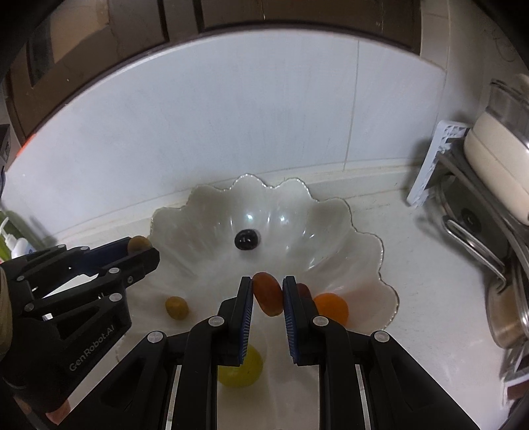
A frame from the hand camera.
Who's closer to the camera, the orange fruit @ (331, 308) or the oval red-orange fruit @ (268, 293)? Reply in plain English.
The oval red-orange fruit is the nearer one.
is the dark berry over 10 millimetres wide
yes
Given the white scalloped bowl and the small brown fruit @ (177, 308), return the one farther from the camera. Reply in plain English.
The white scalloped bowl, I'd say.
